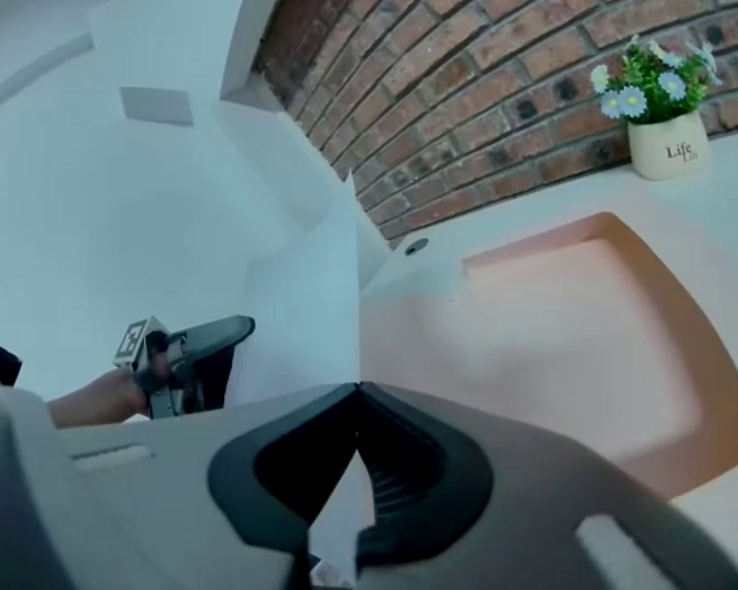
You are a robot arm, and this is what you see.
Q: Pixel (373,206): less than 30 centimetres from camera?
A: no
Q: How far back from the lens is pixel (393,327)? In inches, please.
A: 14.5 inches
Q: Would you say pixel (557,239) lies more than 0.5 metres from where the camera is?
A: no
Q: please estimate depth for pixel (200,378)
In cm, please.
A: 23.7 centimetres
